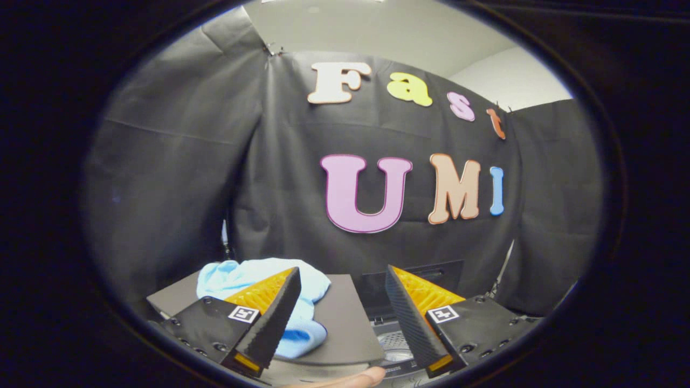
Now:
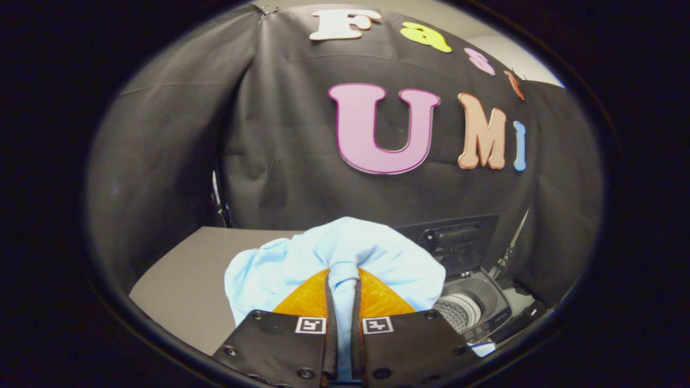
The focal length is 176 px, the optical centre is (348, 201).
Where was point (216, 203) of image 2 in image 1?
[223, 244]
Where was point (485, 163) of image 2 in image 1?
[456, 215]
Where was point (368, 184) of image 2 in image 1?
[350, 241]
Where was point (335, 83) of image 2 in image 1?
[325, 153]
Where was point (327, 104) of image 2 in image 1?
[319, 171]
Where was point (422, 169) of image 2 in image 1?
[396, 228]
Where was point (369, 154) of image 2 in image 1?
[351, 217]
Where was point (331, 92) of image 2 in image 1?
[322, 163]
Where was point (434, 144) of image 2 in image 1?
[406, 206]
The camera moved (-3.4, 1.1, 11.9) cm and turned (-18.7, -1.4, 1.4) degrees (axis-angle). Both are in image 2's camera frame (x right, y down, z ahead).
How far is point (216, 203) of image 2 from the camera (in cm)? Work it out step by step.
In image 1: (223, 244)
Lens distortion: too large to triangulate
Depth by eye ≈ 40.3 cm
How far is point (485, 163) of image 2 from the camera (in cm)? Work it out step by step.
In image 1: (456, 215)
Lens distortion: too large to triangulate
Depth by eye ≈ 47.9 cm
